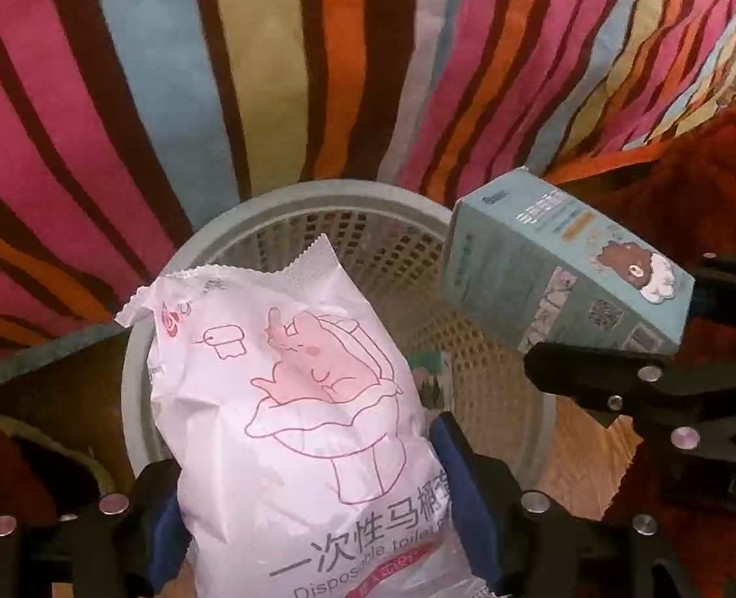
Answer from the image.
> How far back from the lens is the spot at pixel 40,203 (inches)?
Approximately 4.9 in.
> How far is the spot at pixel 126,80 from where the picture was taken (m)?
Approximately 0.107 m.
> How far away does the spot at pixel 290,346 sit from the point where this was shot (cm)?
Approximately 9.9 cm.
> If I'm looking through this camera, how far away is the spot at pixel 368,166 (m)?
Approximately 0.229 m.
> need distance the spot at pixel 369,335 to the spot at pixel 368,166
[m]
Approximately 0.144 m.
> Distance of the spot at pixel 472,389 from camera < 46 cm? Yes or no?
Yes.
